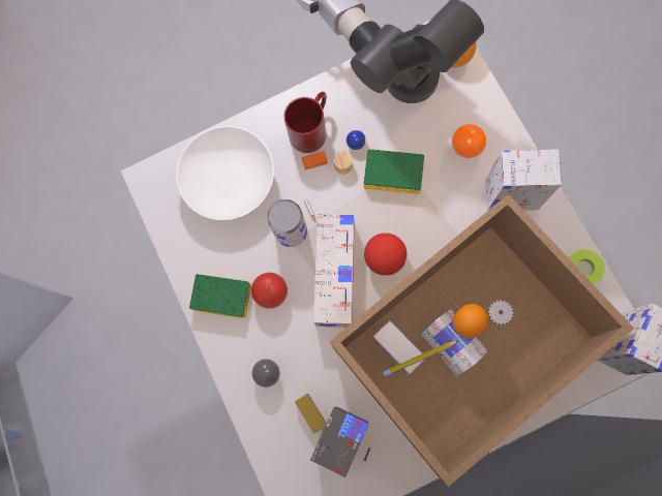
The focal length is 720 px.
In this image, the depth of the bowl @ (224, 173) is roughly 4.8 feet.
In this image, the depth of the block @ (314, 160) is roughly 4.7 feet.
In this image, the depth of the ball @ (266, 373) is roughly 4.3 feet.
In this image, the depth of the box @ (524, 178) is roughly 4.1 feet.
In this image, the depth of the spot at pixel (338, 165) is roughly 4.7 feet.
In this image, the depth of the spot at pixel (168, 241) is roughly 4.7 feet.
